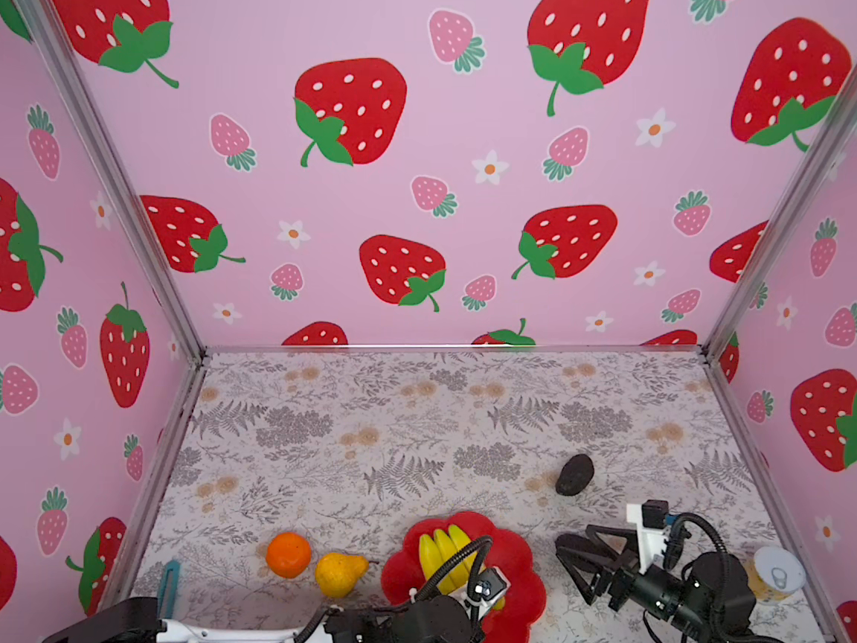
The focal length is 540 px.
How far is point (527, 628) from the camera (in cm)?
80.2
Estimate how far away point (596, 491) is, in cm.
101.2
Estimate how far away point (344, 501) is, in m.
1.00
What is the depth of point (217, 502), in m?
1.00
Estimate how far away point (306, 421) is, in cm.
112.0
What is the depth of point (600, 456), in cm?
106.4
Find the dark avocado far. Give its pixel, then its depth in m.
(576, 473), 0.995 m
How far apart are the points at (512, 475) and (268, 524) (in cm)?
45.8
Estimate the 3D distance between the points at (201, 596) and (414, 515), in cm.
37.6
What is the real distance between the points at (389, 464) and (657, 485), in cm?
50.8
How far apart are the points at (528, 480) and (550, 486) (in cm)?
4.1
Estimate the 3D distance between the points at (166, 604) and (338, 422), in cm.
44.4
